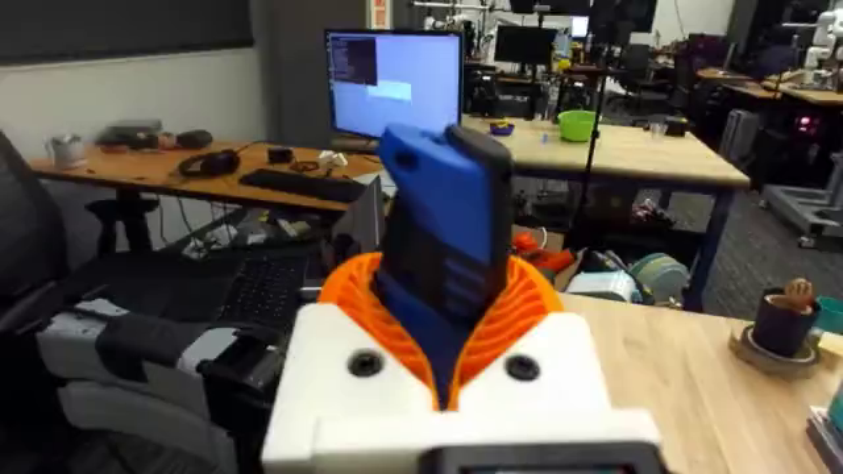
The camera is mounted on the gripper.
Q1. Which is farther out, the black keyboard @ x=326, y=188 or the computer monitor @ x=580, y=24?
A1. the computer monitor

